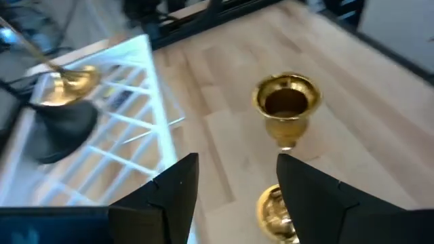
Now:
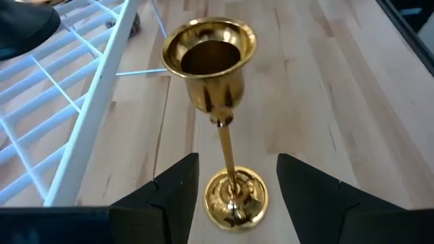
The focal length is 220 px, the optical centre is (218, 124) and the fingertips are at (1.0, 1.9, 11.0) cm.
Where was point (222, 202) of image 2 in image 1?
[278, 218]
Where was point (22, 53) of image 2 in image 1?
[76, 148]
